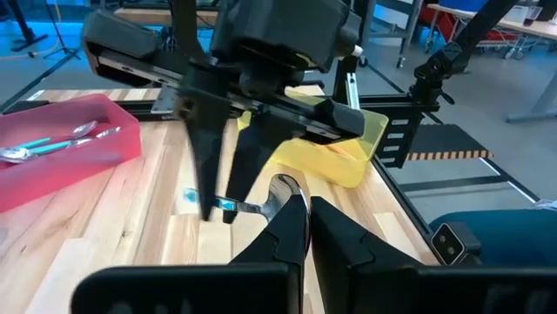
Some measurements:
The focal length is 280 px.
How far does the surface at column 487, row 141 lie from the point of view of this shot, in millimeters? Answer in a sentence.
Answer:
In camera coordinates, the surface at column 487, row 141 has a depth of 2353 mm.
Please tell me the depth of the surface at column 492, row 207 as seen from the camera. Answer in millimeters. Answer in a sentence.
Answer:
The surface at column 492, row 207 is at a depth of 1722 mm.
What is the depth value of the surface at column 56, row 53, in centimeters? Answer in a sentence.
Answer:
The camera is separated from the surface at column 56, row 53 by 329.7 cm.
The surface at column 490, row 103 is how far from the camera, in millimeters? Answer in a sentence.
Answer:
The camera is separated from the surface at column 490, row 103 by 2991 mm.
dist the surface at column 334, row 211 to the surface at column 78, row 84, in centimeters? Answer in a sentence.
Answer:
Going straight from the surface at column 334, row 211 to the surface at column 78, row 84 covers 333.2 cm.
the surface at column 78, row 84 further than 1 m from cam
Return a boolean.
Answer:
True
